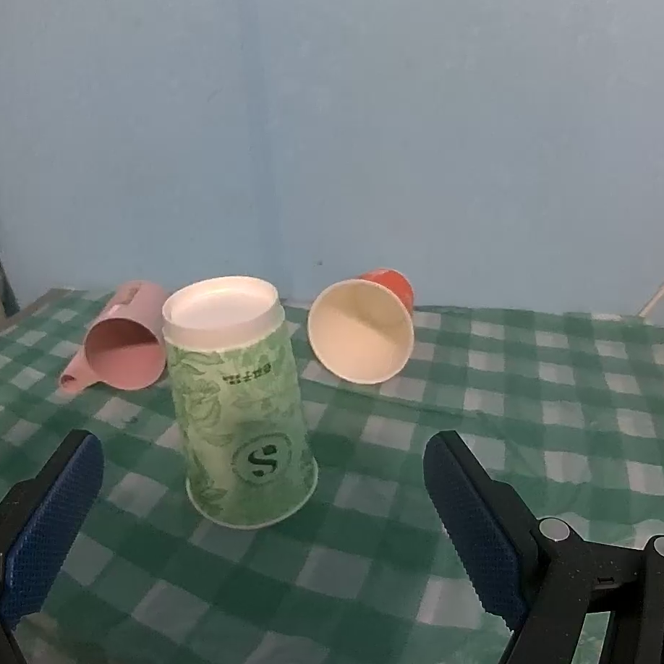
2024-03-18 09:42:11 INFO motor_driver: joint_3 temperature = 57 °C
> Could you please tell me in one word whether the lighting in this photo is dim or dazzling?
Dim
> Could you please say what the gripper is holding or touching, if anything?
Nothing at the moment
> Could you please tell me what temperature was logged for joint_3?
The logged temperature for joint_3 was 57 °C.
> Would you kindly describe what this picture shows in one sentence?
Two gripper fingers reach toward a table with a green and white checked cloth, where a green patterned paper cup stands upside down in front of a pink cup and an orange cup lying on their sides, with a pale blue wall behind.
> Depth reading at the green cup at (243, 414) in cm?
The camera is 21.4 cm from the green cup at (243, 414).
> Tell me the distance from the viewpoint to the desk at (535, 398). Use cm.
It's about 31.3 cm away.
